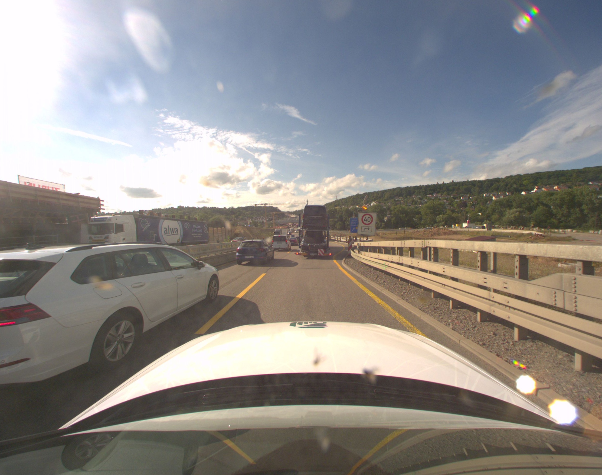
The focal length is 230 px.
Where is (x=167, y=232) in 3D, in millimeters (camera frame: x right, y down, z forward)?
(-16282, -370, 26692)

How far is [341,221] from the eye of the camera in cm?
1631

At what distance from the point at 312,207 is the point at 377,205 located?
445 centimetres

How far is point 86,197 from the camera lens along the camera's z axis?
23798 mm

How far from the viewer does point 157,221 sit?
82.5ft

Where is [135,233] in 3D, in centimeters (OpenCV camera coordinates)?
(-1665, -26, 2206)

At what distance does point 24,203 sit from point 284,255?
21996 millimetres

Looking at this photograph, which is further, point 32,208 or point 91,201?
point 91,201

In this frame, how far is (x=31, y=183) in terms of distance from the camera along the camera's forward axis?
19.1m

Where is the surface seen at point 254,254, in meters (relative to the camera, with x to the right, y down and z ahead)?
(-2.77, 0.98, 12.43)

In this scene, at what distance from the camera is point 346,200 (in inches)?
633

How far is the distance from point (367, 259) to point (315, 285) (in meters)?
3.08

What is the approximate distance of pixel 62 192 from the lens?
21.5 metres

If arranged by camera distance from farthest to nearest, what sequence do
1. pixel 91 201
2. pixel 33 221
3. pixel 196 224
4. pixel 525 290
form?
pixel 196 224
pixel 91 201
pixel 33 221
pixel 525 290

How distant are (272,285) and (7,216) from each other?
89.6 ft

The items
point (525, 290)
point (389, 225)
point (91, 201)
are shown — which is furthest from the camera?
point (91, 201)

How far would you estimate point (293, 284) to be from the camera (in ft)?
24.6

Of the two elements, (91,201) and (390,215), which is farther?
(91,201)

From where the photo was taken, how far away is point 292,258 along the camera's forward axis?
1654 cm

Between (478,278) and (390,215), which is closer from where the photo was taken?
(478,278)

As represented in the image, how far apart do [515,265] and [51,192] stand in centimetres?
3157

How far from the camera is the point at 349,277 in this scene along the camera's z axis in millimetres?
8408

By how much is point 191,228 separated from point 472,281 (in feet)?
110
